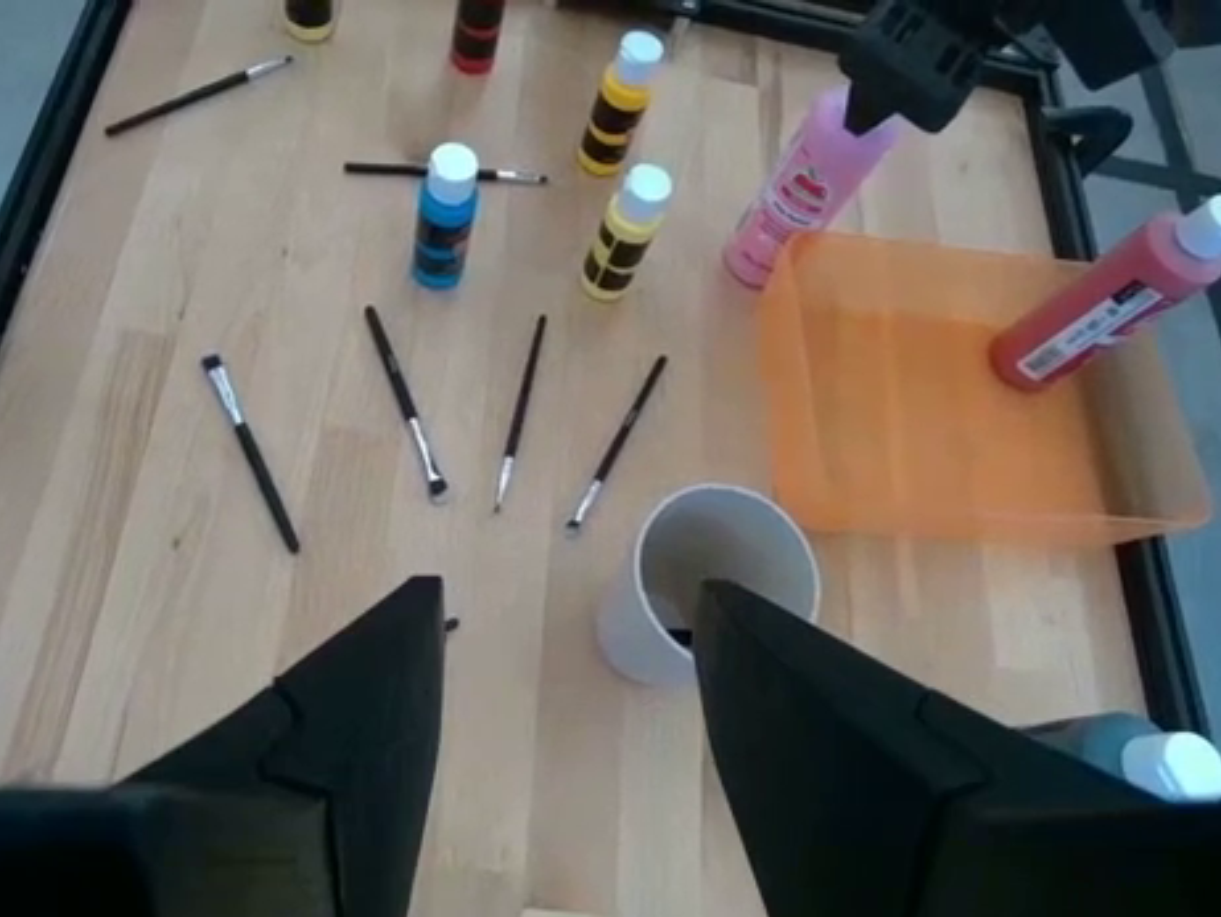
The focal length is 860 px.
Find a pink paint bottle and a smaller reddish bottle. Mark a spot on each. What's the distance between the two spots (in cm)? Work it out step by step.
Pink paint bottle: pixel (828, 159), depth: about 49.4 cm
Smaller reddish bottle: pixel (1164, 262), depth: about 48.3 cm
Difference in the image plane: about 19.8 cm
Depth difference = 49.4 - 48.3 = 1.1 cm
Straight-line distance = sqrt(difference in the image plane^2 + depth difference^2) = sqrt(19.8^2 + 1.1^2) = 19.8 cm
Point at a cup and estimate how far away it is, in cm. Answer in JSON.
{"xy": [717, 532], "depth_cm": 42.2}
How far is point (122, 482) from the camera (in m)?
0.476
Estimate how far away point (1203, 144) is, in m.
2.127
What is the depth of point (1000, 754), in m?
0.063
